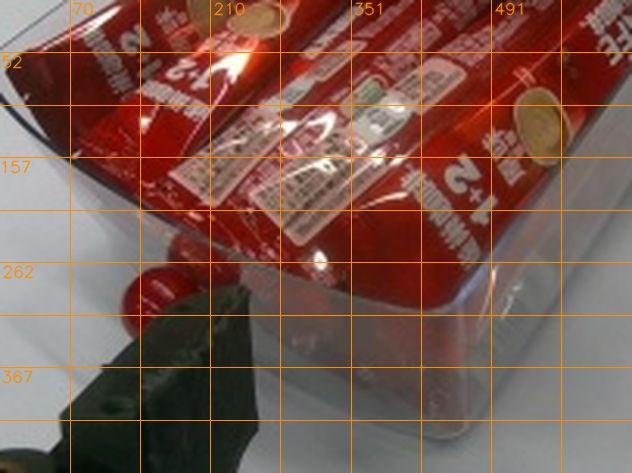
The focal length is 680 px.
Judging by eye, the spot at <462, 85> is 143 millimeters from the camera.
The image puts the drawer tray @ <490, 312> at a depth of 132 millimeters.
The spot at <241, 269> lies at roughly 131 millimeters from the camera.
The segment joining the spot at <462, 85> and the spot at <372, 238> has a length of 47 millimeters.
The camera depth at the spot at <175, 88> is 165 millimeters.
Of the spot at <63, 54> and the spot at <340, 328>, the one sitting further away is the spot at <63, 54>.
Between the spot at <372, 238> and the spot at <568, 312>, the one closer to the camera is the spot at <372, 238>.
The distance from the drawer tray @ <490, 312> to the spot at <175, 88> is 89 millimeters.
